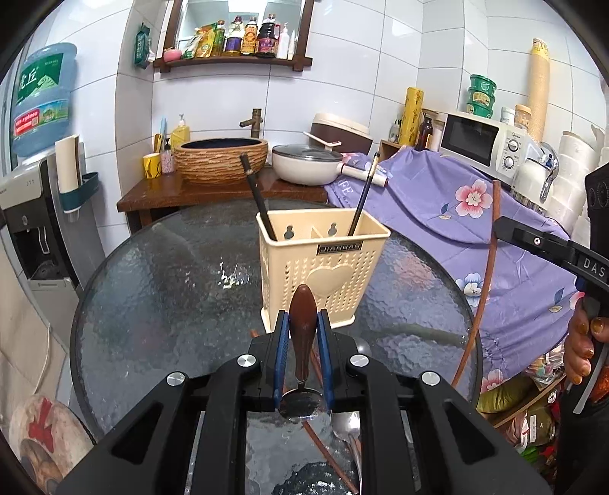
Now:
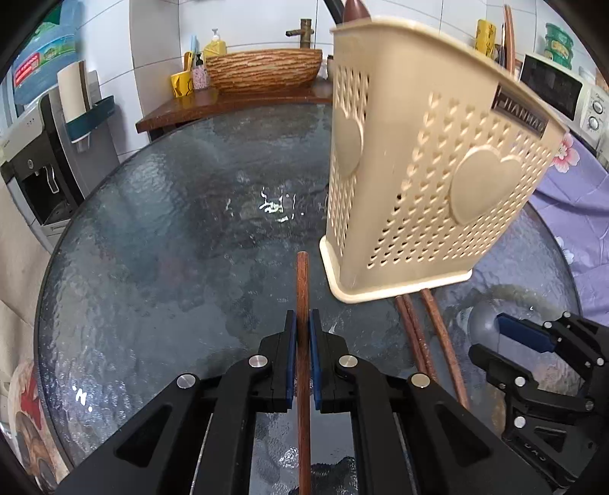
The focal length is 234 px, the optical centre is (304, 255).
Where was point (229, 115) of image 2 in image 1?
[196, 211]
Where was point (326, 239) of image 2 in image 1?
[264, 309]
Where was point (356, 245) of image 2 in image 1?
[273, 311]
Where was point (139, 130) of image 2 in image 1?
[119, 210]
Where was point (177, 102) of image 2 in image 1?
[148, 185]
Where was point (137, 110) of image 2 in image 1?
[116, 189]
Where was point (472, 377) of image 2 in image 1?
hidden
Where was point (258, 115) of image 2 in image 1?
[218, 213]
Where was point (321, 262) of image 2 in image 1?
[262, 321]
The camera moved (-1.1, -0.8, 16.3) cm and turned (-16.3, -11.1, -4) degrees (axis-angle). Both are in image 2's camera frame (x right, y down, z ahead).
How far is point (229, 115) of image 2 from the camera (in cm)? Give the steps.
Same point in image 1: (196, 211)
Lens distortion: too large to triangulate
Estimated depth ≈ 42.3 cm
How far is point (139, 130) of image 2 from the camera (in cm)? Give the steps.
Same point in image 1: (119, 210)
Lens distortion: too large to triangulate
Estimated depth ≈ 50.7 cm
